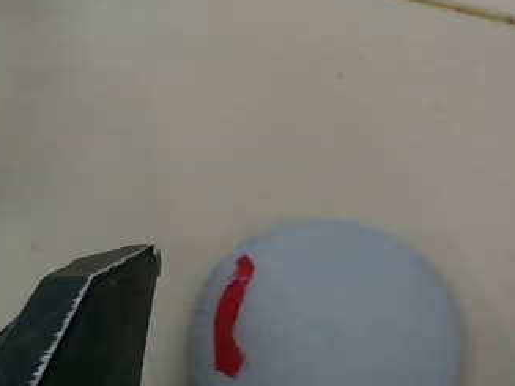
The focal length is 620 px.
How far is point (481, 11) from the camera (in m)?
0.217
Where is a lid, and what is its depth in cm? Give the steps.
Location: (328, 347)
Opposite edges: (189, 352), (462, 352)
Size in pixels = 462 − 189 = 273 px
Actual size ≈ 5.2 cm
Depth = focal length × actual size ÷ size in pixels = 620 × 5.2 ÷ 273 = 11.8 cm
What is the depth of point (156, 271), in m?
0.101
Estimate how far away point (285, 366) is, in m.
0.112
